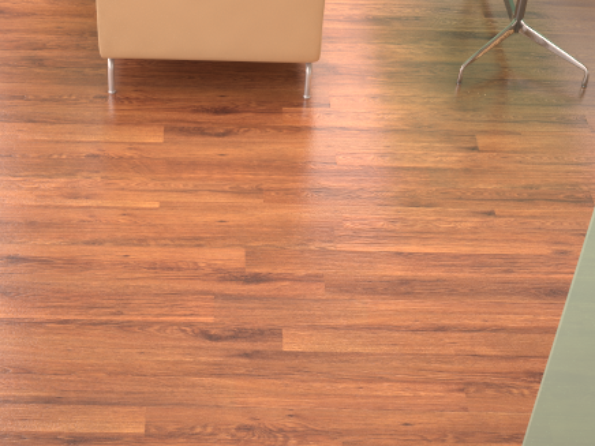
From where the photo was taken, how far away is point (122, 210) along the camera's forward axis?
14.1ft

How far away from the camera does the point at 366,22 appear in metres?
5.43

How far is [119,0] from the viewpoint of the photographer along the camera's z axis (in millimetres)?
4608

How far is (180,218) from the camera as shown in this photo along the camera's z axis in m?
4.28

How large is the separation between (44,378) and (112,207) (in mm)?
861

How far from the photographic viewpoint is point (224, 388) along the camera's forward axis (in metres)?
3.65

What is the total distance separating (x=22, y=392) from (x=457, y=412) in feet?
4.33

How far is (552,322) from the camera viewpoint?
398 centimetres

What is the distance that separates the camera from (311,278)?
407 centimetres

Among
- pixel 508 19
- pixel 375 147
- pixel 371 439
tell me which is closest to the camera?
pixel 371 439

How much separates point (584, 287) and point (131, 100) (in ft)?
8.17

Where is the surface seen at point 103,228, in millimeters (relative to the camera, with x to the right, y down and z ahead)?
(-681, 20, 4211)

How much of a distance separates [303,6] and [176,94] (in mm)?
631

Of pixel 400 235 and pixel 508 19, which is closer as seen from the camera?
pixel 400 235

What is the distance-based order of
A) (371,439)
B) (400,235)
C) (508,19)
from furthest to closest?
(508,19) → (400,235) → (371,439)

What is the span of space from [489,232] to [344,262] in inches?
21.9

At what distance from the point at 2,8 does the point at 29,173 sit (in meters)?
1.22

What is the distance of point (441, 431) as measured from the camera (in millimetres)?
3573

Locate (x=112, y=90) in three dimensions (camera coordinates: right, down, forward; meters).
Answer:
(-0.74, -0.52, 4.87)

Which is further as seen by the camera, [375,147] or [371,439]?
[375,147]

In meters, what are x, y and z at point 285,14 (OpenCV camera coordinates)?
(-0.05, -0.78, 4.68)

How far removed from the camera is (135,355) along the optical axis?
3734 millimetres

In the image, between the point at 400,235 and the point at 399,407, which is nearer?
the point at 399,407
